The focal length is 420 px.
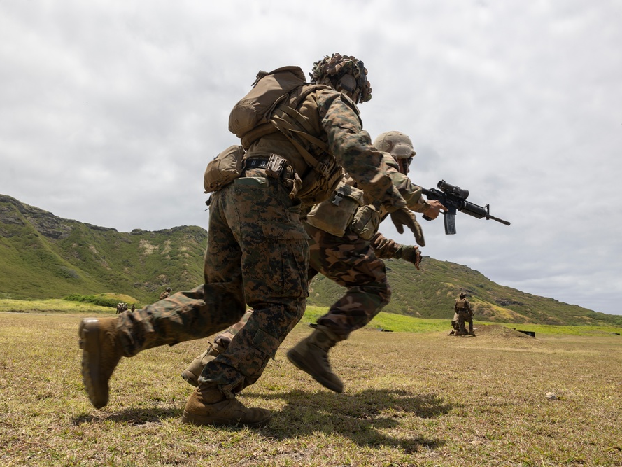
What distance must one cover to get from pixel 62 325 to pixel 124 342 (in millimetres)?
9084

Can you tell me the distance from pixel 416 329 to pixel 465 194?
22.1 meters

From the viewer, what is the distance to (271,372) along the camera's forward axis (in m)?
4.27

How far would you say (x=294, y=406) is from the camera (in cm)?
280

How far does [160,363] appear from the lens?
4.24 meters

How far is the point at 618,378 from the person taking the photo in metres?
4.95

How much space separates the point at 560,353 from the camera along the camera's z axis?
9209 millimetres

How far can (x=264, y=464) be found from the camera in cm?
164

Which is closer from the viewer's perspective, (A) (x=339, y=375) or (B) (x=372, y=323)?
(A) (x=339, y=375)

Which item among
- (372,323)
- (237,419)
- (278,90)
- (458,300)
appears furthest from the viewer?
(372,323)

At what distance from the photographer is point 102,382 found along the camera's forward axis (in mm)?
2099

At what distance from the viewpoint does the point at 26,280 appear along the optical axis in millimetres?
74316

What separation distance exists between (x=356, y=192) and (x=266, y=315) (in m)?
1.49

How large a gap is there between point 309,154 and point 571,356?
8.22 m

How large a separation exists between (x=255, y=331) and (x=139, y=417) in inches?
29.8

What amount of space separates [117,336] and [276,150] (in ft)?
4.57

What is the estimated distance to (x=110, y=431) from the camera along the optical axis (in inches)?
76.3

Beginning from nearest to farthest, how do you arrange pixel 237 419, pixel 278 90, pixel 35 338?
pixel 237 419
pixel 278 90
pixel 35 338

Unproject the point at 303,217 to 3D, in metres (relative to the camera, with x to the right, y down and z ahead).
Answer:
(-0.06, -0.14, 3.50)

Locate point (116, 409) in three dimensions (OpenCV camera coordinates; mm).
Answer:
(-1108, 1000, 2382)

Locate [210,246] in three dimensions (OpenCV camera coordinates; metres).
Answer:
(-0.64, 0.08, 2.68)

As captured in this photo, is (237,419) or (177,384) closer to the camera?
(237,419)

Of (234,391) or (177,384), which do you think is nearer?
(234,391)
